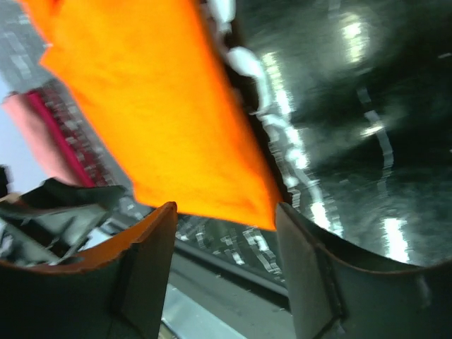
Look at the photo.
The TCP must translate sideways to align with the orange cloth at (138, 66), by 0.057m left.
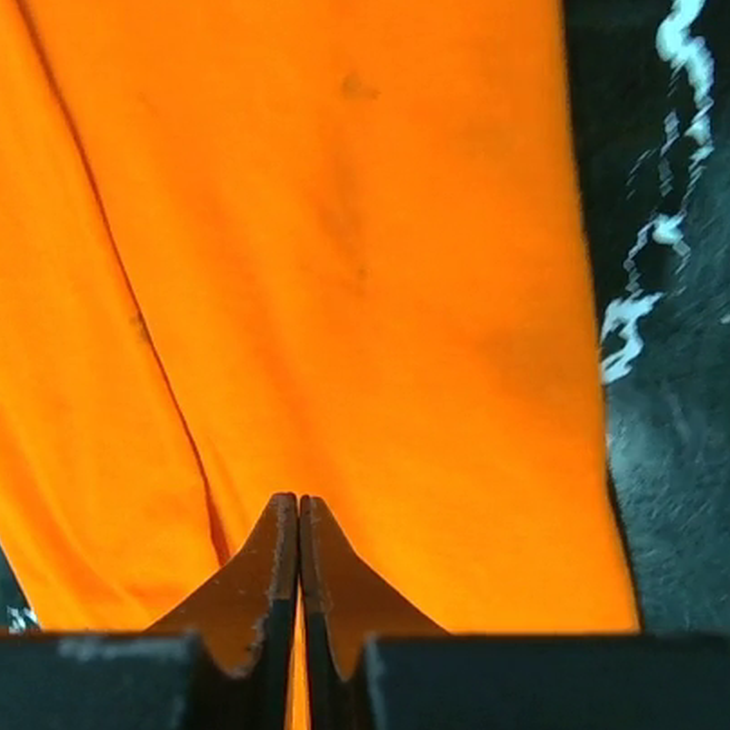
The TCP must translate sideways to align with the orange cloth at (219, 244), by 0.021m left.
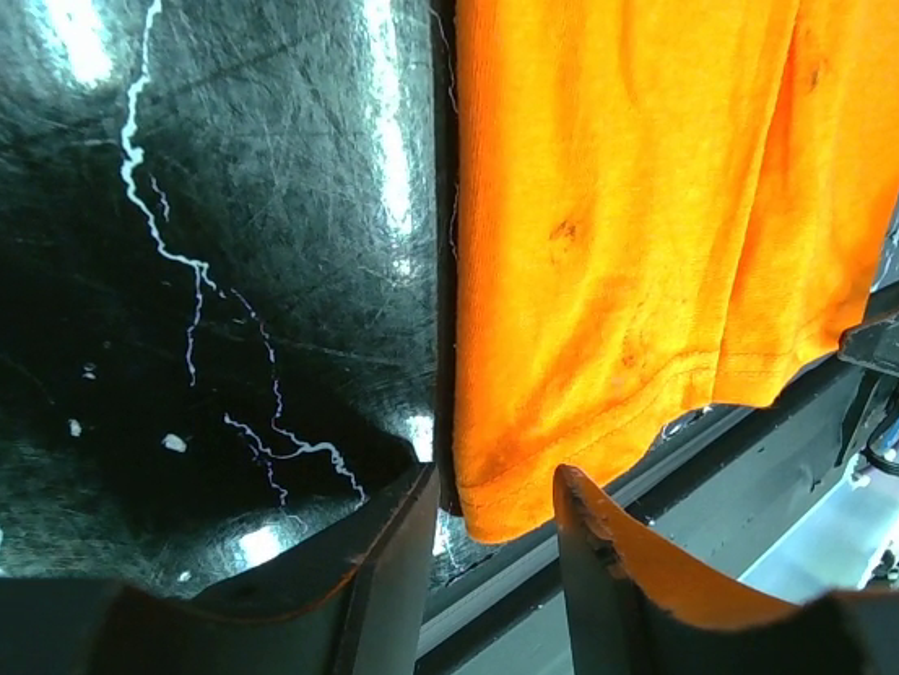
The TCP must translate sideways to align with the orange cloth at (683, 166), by 0.047m right.
